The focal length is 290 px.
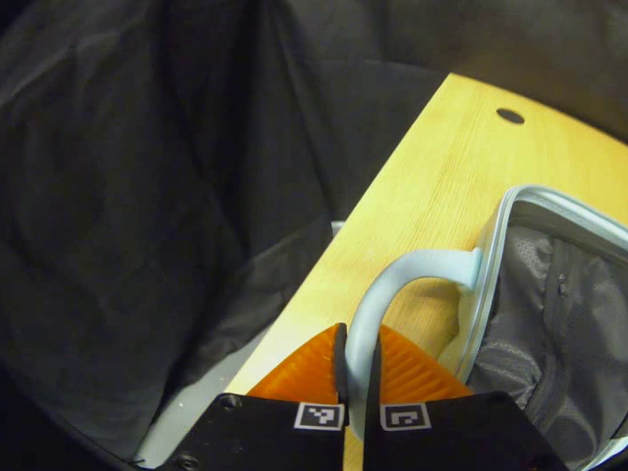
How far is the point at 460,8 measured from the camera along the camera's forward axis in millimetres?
300

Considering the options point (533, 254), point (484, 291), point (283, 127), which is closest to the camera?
point (484, 291)

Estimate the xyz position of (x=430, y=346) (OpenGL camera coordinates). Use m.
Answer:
(0.079, -0.092, -0.177)

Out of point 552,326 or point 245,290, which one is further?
point 245,290

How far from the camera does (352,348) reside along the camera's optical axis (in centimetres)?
12.2

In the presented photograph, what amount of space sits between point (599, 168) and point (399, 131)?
463mm

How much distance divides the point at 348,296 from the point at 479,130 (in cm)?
33.1

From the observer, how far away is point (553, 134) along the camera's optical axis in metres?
0.32

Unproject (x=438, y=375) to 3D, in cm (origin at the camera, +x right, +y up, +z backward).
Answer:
(4.4, -6.3, -9.0)

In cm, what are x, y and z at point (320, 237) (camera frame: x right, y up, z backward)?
(1.9, -0.8, -90.4)

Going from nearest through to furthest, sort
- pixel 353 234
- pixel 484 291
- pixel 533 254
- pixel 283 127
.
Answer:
pixel 484 291 < pixel 533 254 < pixel 353 234 < pixel 283 127

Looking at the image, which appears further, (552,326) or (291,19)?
(291,19)

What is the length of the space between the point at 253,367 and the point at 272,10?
2.097 ft

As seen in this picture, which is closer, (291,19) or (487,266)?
(487,266)

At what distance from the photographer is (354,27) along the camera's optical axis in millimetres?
420

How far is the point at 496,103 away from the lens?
38.0cm

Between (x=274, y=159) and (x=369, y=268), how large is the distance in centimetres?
50.8

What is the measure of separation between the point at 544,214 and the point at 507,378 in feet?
0.47

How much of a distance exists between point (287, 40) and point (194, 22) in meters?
0.23

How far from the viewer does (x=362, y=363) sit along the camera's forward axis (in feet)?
0.38

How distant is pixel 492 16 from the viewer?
27.9 centimetres

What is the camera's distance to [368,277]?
0.732 feet

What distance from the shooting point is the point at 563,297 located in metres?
0.15
